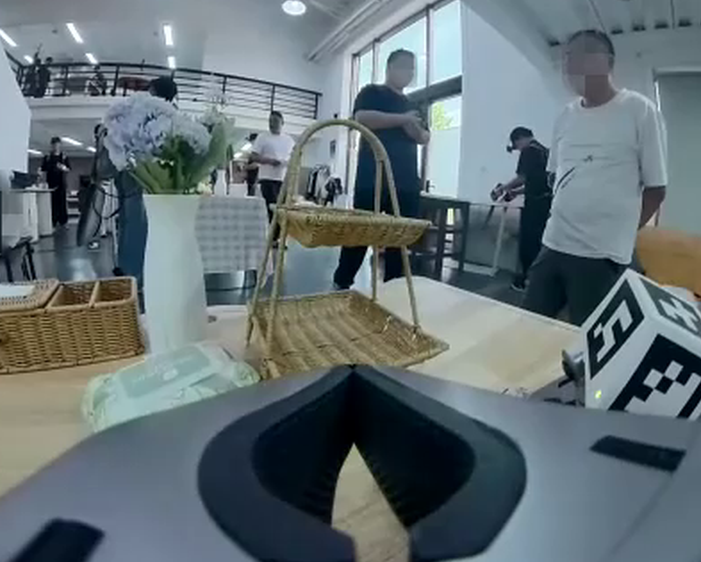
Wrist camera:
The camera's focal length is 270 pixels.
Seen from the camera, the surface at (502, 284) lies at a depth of 2.569 m.
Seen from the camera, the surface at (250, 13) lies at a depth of 3.426 m.
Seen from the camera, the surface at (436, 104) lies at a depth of 3.527 m.
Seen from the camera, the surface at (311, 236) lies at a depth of 0.258 m.
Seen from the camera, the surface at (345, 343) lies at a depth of 0.423 m.
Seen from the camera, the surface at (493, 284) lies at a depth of 2.576 m.
